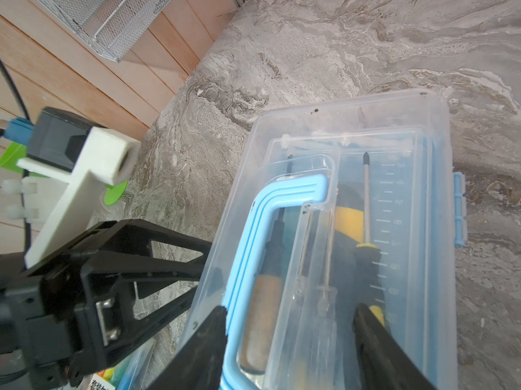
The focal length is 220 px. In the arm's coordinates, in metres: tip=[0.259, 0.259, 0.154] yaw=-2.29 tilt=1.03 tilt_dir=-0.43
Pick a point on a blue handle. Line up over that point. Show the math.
Blue handle: pixel (261, 210)
Spot straight below the gripper: (350, 318)
Offset right in the picture ≈ -0.029 m
Offset up in the picture ≈ 0.061 m
Picture right, in the arm's axes = (cos(yaw), sin(yaw)) = (cos(-2.29), sin(-2.29)) = (-0.659, -0.752)
Picture up, in the arm's axes = (-sin(yaw), cos(yaw)) = (0.752, -0.659)
Move = offset right × picture right + offset up × picture up = -0.029 × (-0.659, -0.752) + 0.061 × (0.752, -0.659) = (0.065, -0.018) m
New position = tip + move = (0.259, 0.259) + (0.065, -0.018) = (0.324, 0.241) m
Length of the move = √(0.065² + (-0.018)²) = 0.067 m
Lined up already (within 0.02 m)? 0.067 ≥ 0.02, so no
